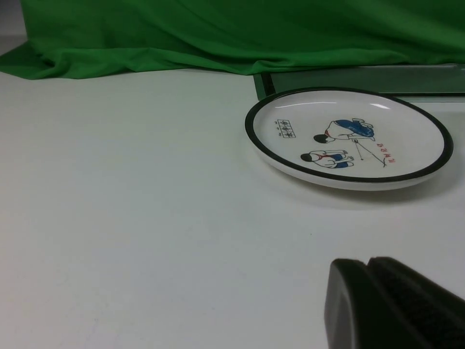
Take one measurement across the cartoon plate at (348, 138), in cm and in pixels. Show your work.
True span ≈ 18.2 cm
Edge pixels: (245, 126), (451, 152)
Span in the image = √((451 - 245)² + (152 - 126)²) = 208 px
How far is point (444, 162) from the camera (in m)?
0.370
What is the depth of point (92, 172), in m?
0.408
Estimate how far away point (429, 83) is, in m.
0.556
